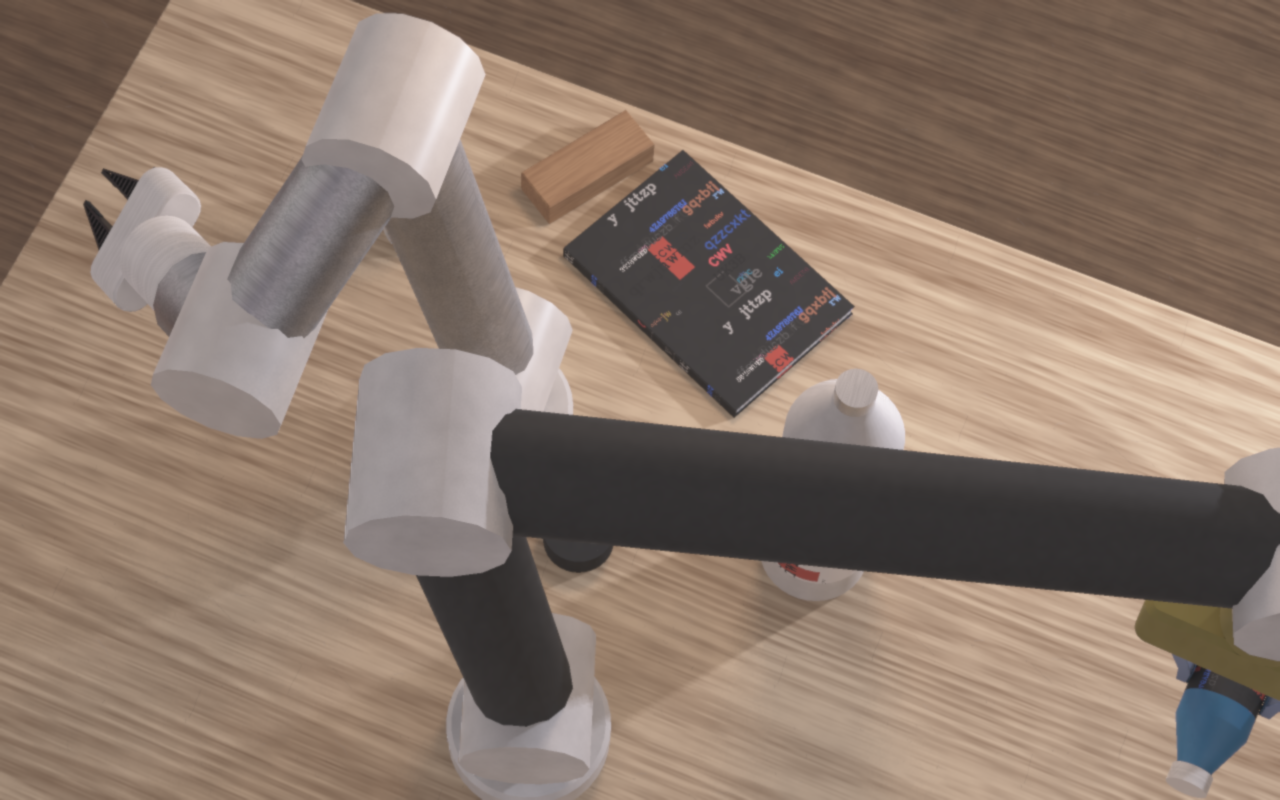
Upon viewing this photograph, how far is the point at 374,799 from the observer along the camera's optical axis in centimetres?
191.2

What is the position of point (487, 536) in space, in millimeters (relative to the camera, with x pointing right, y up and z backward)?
(-87, -78, -1413)

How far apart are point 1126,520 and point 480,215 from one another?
526 millimetres

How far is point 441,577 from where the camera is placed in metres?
1.522

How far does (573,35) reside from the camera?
10.055 feet

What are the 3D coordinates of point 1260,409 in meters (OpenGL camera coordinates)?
(0.519, -0.008, -2.076)

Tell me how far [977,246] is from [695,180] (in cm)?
24.9

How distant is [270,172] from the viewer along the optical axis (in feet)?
7.017

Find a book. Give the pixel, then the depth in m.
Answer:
(708, 282), 2.092 m

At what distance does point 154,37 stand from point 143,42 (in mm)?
875

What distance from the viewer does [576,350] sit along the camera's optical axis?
6.816 feet

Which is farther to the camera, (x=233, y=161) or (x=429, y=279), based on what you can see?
(x=233, y=161)

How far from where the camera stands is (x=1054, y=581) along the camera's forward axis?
1469mm

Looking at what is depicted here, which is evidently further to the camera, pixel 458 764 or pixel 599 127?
pixel 599 127

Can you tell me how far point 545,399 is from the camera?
6.354 ft

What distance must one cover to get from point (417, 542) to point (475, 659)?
0.255 metres

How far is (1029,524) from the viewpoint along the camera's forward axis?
1.451 meters

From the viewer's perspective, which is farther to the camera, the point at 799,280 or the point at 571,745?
the point at 799,280
